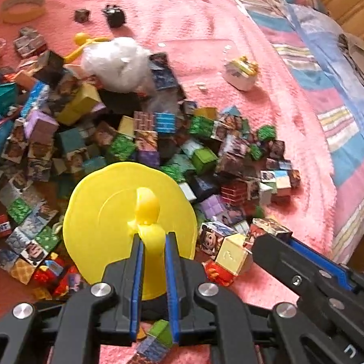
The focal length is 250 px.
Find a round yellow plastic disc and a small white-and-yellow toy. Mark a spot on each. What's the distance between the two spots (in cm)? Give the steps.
Round yellow plastic disc: pixel (103, 222), depth ≈ 12.3 cm
Small white-and-yellow toy: pixel (243, 71), depth ≈ 37.9 cm
Difference in the image plane ≈ 27.6 cm
Depth difference = 37.9 - 12.3 = 25.6 cm
Straight-line distance = √(difference in the image plane² + depth difference²) = √(27.6² + 25.6²) = 37.6 cm
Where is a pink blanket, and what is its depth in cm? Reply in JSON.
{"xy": [200, 11], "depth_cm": 47.0}
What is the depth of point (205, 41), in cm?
43.4
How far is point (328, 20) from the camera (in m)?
0.65
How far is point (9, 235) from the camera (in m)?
0.22
